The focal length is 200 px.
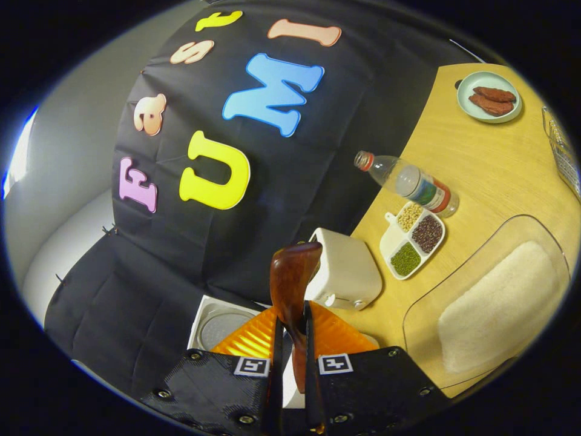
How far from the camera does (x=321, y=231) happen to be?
513mm

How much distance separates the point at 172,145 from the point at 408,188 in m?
0.890

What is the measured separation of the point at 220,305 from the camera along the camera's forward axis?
1.496 ft

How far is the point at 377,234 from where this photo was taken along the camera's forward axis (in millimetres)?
526

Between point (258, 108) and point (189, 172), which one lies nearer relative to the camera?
point (258, 108)

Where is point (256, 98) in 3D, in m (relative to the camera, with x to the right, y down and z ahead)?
(-0.124, -0.488, 0.568)

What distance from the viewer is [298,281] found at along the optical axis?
102 mm

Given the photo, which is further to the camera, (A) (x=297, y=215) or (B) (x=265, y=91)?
(A) (x=297, y=215)

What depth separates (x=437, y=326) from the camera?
208 mm

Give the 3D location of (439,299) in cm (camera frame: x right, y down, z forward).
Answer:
(26.5, 16.3, 23.9)

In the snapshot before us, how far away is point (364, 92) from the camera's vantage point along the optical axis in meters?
0.496

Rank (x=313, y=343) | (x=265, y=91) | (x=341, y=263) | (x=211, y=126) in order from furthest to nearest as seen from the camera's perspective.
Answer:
(x=211, y=126), (x=265, y=91), (x=341, y=263), (x=313, y=343)

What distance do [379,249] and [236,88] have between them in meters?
0.784

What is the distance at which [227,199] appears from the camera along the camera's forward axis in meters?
0.779

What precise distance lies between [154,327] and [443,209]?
5.104 feet

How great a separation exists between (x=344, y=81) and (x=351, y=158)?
1.079 feet

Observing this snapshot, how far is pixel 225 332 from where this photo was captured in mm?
428
